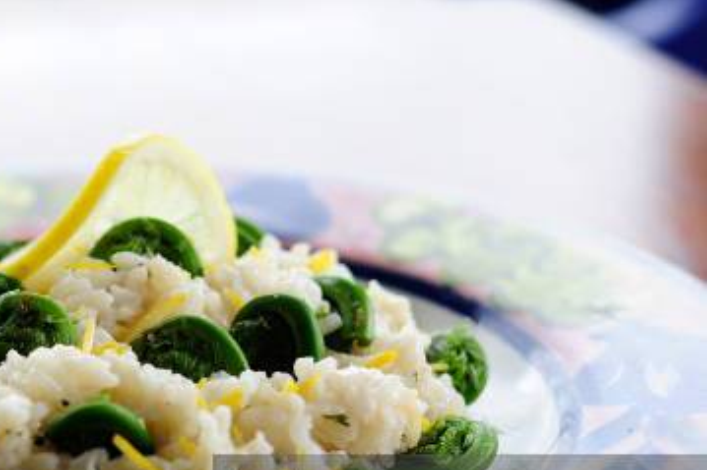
<question>Depth to the lemon slice at 134,197, please. Use inches.</question>
<answer>Approx. 19.8 inches</answer>
<question>Measure longest side of the lemon slice at 134,197. Use inches.</question>
<answer>Approx. 2.1 inches</answer>
<question>For this image, determine the depth of the risotto at 113,382. Use inches.</question>
<answer>Approx. 17.6 inches</answer>
<question>If you stretched a string from the lemon slice at 134,197 straight to the risotto at 113,382, how long would it be (inches)?</question>
<answer>Approx. 2.7 inches</answer>
